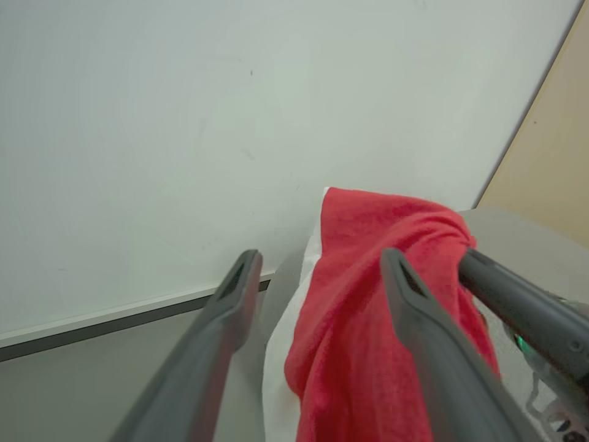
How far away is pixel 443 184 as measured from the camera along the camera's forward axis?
4.172ft

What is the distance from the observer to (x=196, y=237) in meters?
0.711

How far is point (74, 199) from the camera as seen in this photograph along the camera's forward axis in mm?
536

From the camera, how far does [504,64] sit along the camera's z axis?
1.087m

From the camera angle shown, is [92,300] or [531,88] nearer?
[92,300]

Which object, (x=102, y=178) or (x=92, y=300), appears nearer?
(x=102, y=178)

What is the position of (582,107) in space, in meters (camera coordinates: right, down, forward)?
(0.950, -0.377, 0.911)

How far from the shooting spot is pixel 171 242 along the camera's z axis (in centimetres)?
68.0

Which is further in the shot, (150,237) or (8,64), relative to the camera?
(150,237)

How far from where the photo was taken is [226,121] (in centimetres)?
62.3

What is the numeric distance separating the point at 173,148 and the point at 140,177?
83mm

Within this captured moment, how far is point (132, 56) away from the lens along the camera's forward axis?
490 millimetres

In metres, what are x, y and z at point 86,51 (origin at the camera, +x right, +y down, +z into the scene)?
(-0.303, -0.248, 0.455)

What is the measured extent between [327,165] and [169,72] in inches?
17.54

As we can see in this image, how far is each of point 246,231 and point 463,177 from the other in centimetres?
109.0

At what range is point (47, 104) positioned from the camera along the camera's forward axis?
0.458 meters

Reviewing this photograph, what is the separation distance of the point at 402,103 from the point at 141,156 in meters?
0.720
